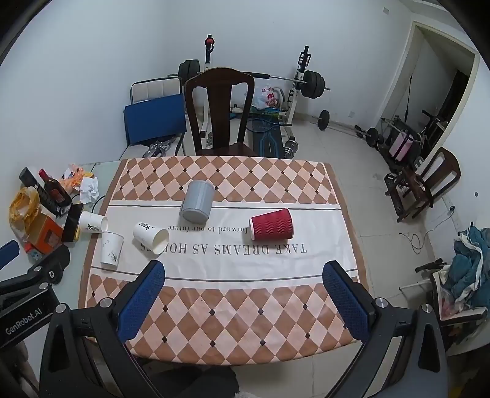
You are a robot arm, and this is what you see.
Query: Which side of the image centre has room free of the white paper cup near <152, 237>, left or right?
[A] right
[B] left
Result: A
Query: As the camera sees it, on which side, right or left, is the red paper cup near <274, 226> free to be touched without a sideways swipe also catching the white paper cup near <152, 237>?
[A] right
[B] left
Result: A
